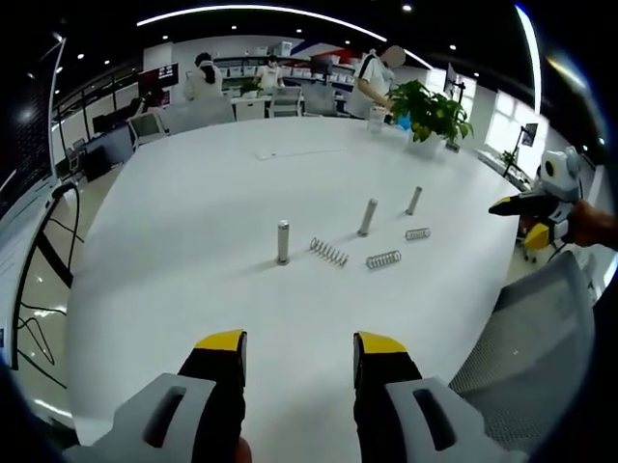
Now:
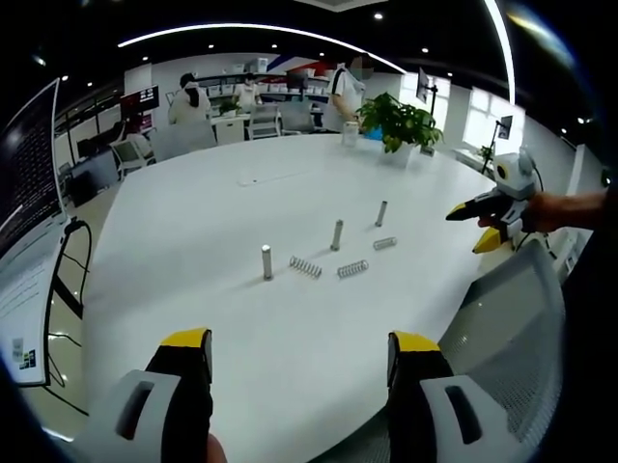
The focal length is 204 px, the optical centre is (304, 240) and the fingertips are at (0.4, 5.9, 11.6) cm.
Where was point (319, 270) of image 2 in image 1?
[345, 257]
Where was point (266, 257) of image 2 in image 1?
[283, 234]
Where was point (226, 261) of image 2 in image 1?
[235, 238]
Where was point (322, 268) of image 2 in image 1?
[348, 255]
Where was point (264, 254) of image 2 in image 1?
[280, 230]
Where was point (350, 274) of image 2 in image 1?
[380, 265]
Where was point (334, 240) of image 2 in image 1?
[363, 224]
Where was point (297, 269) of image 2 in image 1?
[319, 254]
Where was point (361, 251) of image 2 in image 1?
[392, 240]
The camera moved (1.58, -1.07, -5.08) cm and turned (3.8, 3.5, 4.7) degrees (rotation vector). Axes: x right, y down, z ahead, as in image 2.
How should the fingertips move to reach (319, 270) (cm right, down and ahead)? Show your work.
Same point in image 1: (345, 257)
Lens distortion: small
Without the rotation = (345, 257) rotated by (-3.8, -3.5, -4.7) degrees = (334, 268)
Disparity in x = 334 - 319 = 15 px
Pixels from centre = 334 - 304 = 30 px
Depth = (focal length * move right - pixels from centre * move ahead) / disparity = (204 * 1.58 - 30 * (-5.08)) / 15 = (322.32 - (-152.4)) / 15 = 474.72 / 15 = 31.6 cm
Right of the camera = (x - centre x) * depth / focal length = (319 - 304) * 31.6 / 204 = 2.3 cm
Down from the camera = (y - centre y) * depth / focal length = (270 - 240) * 31.6 / 204 = 4.6 cm
From the fingertips = (right, down, depth) - fingertips = (2.3, 4.6, 31.6) - (0.4, 5.9, 11.6) = (1.9, -1.3, 20.0) cm
Would the fingertips close on that exact spot? no
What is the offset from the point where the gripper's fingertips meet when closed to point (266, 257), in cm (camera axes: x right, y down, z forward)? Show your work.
Same point in image 1: (283, 234)
Lens distortion: small
Without the rotation = (283, 234) rotated by (-3.8, -3.5, -4.7) degrees = (270, 250)
Disparity in y = 250 - 257 = -7 px, too small to triangulate
Depth by eye: about 26.9 cm
Right of the camera = (x - centre x) * depth / focal length = (266 - 304) * 26.9 / 204 = -5.0 cm
Down from the camera = (y - centre y) * depth / focal length = (257 - 240) * 26.9 / 204 = 2.2 cm
From the fingertips = (right, down, depth) - fingertips = (-5.0, 2.2, 26.9) - (0.4, 5.9, 11.6) = (-5.4, -3.7, 15.3) cm
Would the fingertips close on that exact spot? no
